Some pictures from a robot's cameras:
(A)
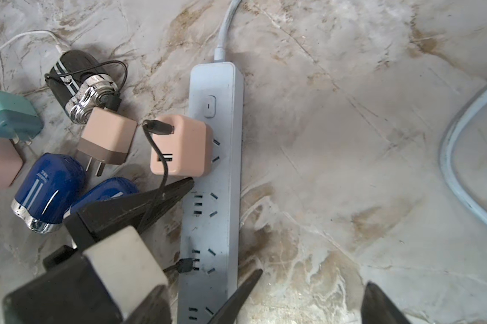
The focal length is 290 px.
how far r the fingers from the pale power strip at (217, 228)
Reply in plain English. From the end effector fingertips to the pale power strip at (217, 228) it is 151mm.
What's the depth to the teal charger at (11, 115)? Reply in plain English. The estimated depth of the teal charger at (11, 115) from the camera is 304mm.
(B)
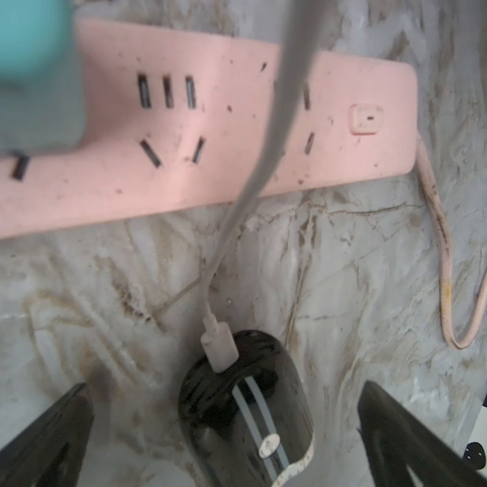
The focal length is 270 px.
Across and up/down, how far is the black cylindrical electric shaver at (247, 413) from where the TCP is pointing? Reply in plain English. To line the gripper up with the black cylindrical electric shaver at (247, 413), it should move 8mm to the right and 14mm down.
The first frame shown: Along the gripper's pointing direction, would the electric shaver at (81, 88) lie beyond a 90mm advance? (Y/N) Y
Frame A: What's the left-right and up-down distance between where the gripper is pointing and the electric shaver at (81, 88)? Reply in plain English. The in-plane displacement between the gripper axis and the electric shaver at (81, 88) amounts to 184mm to the left and 1mm up.
